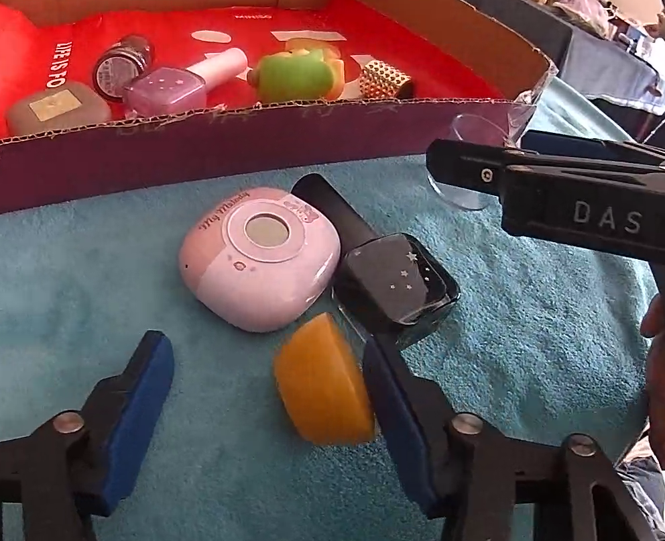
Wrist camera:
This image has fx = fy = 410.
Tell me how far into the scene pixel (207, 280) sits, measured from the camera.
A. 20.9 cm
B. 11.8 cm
B
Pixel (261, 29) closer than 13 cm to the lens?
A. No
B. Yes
A
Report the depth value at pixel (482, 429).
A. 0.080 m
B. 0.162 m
A
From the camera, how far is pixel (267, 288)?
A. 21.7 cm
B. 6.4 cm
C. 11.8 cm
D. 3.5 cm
C
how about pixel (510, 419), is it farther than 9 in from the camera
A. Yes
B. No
B
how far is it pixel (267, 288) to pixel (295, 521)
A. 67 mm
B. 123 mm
A
